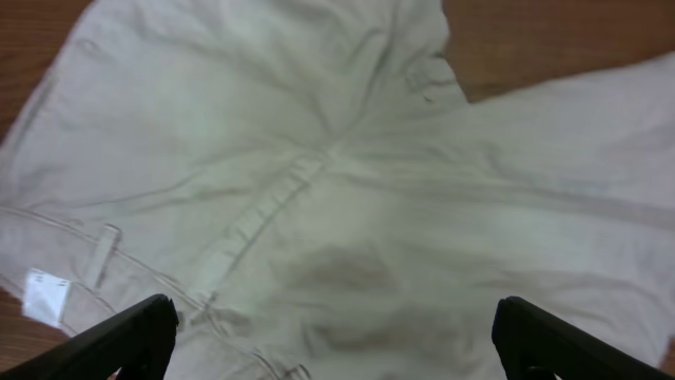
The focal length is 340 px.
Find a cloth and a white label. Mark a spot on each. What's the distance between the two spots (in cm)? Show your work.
Cloth: at (335, 205), depth ≈ 27.8 cm
White label: at (45, 293), depth ≈ 28.3 cm
Offset in the image plane ≈ 25.4 cm
Depth offset = 28.3 - 27.8 = 0.5 cm
Distance = √(offset in the image plane² + depth offset²) = √(25.4² + 0.5²) = 25.4 cm
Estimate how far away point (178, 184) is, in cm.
28.9
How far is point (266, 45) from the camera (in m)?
0.30
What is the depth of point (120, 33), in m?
0.31
